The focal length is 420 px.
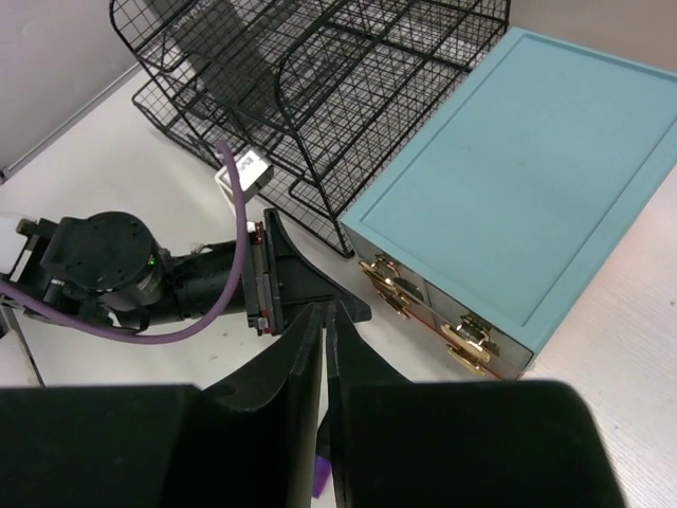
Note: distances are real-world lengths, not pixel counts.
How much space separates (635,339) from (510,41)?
27.7 centimetres

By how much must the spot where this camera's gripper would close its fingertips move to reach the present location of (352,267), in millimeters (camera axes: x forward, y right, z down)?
(311, 18, -8)

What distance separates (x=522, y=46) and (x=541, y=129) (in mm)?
89

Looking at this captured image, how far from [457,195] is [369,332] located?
0.182 meters

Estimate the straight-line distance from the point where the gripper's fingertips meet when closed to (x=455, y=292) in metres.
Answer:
0.143

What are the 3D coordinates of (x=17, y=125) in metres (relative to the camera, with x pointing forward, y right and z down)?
(0.776, -0.607, -0.247)

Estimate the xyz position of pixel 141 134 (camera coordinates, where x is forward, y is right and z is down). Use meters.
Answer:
(0.663, -0.319, -0.195)

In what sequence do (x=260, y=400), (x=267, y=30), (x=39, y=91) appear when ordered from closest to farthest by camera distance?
(x=260, y=400), (x=267, y=30), (x=39, y=91)

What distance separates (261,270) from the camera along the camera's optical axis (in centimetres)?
32.9

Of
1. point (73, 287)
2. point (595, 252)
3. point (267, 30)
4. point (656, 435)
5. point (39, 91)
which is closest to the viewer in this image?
point (595, 252)

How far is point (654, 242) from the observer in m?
0.389

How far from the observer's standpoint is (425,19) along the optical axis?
594mm

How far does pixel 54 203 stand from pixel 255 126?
34.5cm

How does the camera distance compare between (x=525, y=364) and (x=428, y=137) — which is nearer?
(x=525, y=364)

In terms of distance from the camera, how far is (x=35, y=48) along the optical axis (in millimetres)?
726

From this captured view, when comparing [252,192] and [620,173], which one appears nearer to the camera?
[620,173]

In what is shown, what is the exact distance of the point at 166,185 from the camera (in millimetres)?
596

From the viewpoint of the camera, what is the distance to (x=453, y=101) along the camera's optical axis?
1.101 feet

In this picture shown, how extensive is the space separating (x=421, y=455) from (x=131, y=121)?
78.1 centimetres

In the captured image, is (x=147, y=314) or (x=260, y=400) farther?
(x=147, y=314)

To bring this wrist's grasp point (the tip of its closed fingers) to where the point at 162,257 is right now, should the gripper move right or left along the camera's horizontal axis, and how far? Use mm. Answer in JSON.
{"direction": "left", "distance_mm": 121}

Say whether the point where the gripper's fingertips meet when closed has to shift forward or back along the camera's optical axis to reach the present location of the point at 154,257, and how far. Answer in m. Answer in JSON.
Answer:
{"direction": "forward", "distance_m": 0.132}

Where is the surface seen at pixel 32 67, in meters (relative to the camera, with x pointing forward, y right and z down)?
(0.739, -0.552, -0.339)

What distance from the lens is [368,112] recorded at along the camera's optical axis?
55.4cm

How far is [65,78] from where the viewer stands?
30.79 inches

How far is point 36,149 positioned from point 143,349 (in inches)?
21.93

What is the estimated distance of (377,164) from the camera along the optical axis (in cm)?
51.1
